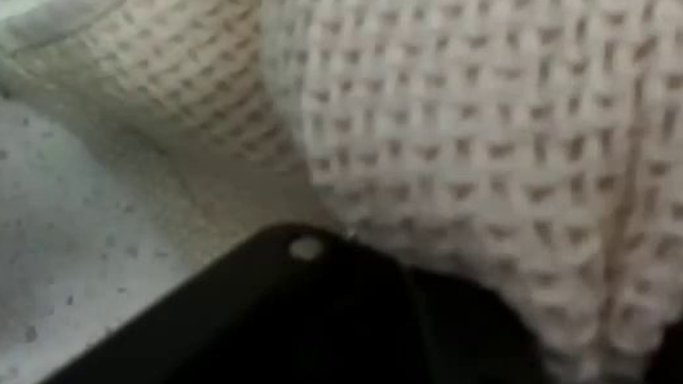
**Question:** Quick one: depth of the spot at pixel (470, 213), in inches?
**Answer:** 4.3 inches

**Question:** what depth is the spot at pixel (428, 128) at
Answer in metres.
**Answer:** 0.111 metres

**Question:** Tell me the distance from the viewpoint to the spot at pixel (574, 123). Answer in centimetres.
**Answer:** 10.6 centimetres

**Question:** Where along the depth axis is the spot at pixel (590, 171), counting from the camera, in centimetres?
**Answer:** 10.6 centimetres

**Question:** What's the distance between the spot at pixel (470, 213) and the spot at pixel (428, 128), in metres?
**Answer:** 0.011 metres

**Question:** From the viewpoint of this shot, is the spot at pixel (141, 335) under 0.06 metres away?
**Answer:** no

